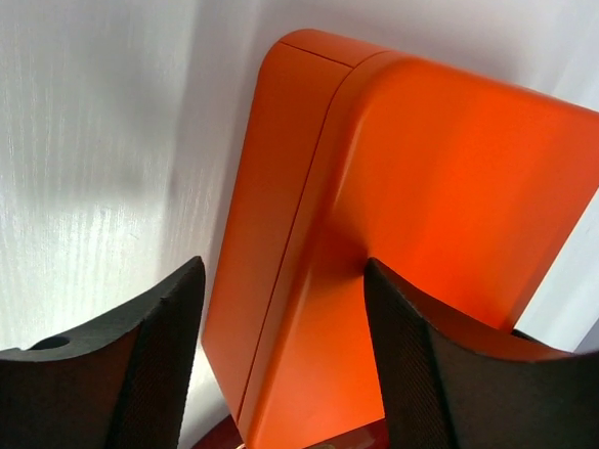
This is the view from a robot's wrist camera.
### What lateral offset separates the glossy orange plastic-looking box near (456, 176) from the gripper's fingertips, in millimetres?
right by 64

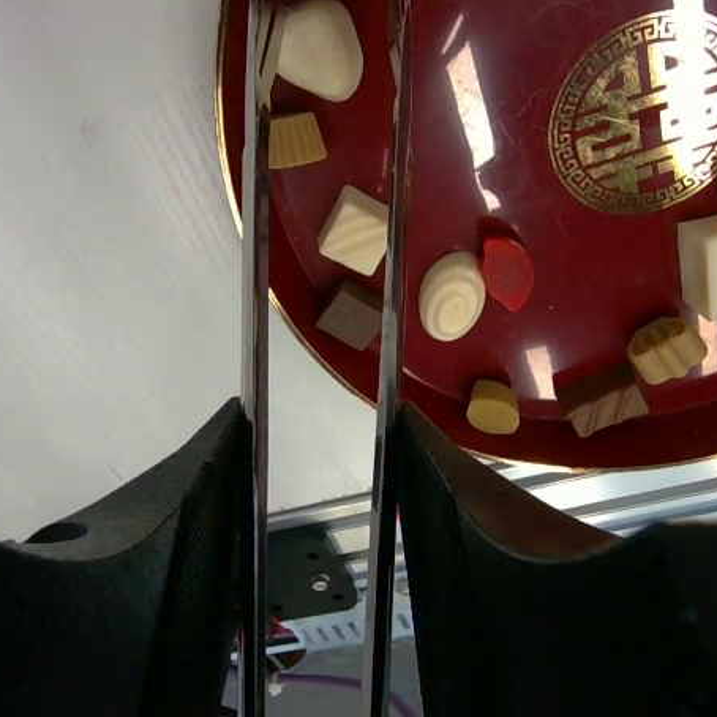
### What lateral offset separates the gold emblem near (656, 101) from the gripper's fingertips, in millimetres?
right by 117

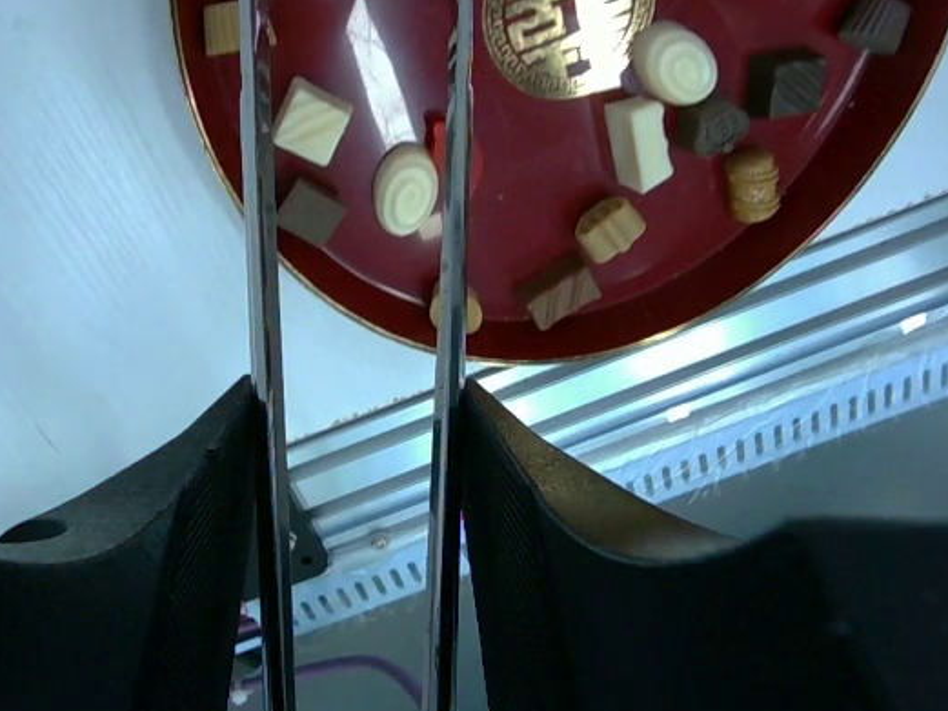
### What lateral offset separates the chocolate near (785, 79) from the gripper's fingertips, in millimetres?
right by 173

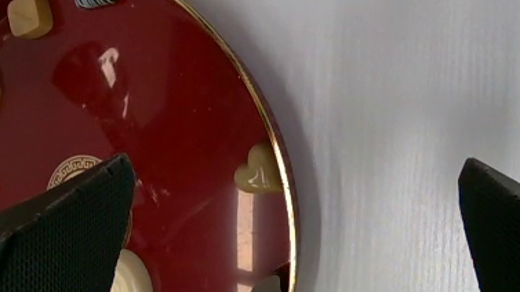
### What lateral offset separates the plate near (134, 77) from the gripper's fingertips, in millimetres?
left by 97

